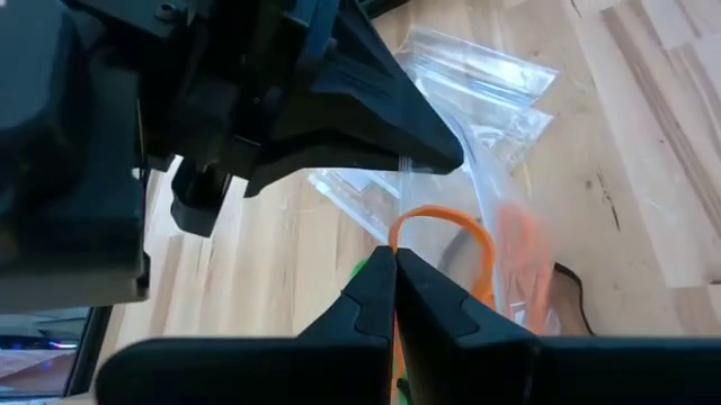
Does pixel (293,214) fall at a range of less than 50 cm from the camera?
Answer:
yes
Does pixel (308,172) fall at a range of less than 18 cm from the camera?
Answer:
no
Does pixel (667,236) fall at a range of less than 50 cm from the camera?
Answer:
yes
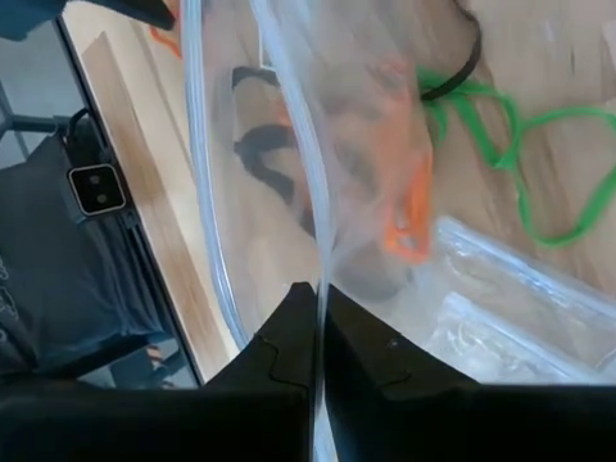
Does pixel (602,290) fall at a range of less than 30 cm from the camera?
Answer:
yes
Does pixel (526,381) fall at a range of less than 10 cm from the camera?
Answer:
no
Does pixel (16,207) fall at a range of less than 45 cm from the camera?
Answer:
no
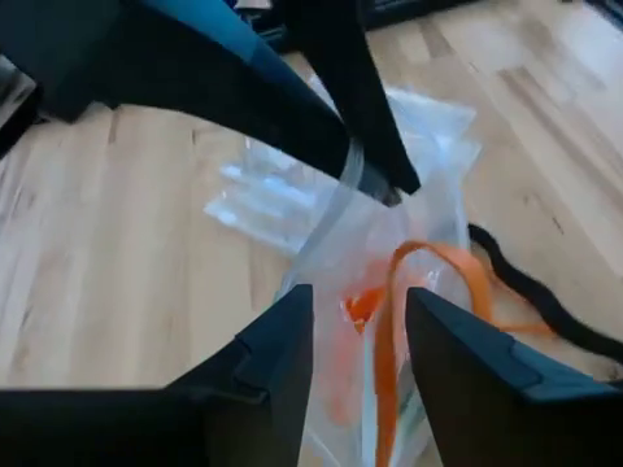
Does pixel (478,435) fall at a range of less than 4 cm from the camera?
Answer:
no
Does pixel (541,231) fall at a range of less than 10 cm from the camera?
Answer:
no
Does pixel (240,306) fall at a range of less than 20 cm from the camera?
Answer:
no
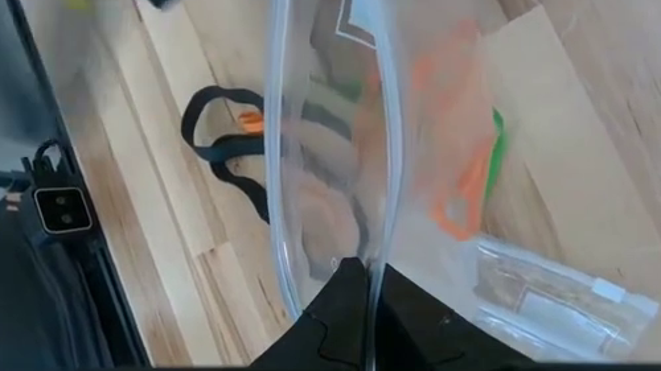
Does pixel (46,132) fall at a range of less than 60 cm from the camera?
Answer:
yes
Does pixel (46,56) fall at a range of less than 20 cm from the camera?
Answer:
no
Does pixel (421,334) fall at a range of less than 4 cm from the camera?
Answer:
no
